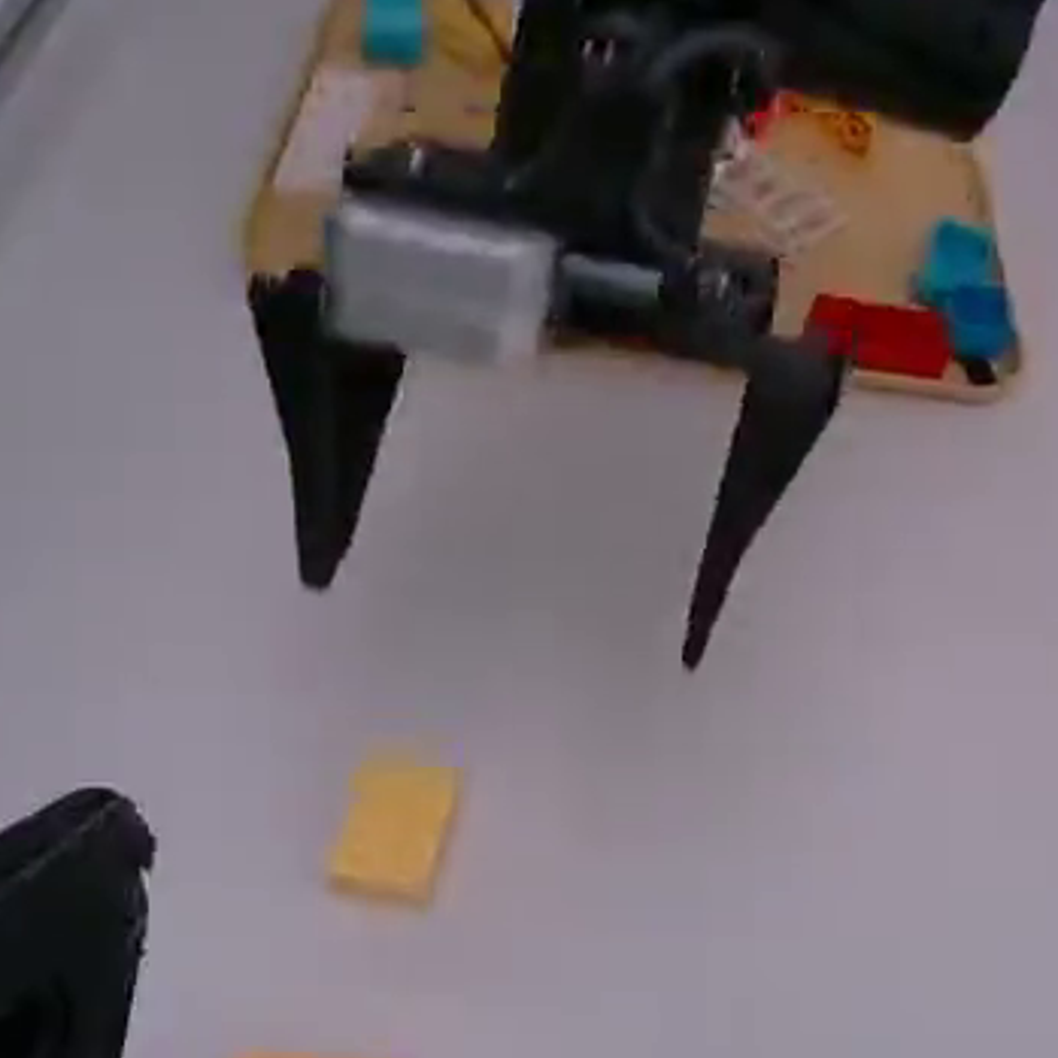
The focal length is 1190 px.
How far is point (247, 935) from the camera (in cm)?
36.4
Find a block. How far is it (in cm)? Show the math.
Position in the image: (392, 835)
Edges: (374, 897), (415, 760)
Apparent size = √((415 - 374)² + (897 - 760)²) = 143 px
Physical size ≈ 4.4 cm
Distance = focal length × physical size / apparent size = 1190 × 4.4 / 143 = 36.6 cm
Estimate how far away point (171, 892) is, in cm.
36.7
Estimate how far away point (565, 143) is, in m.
0.271
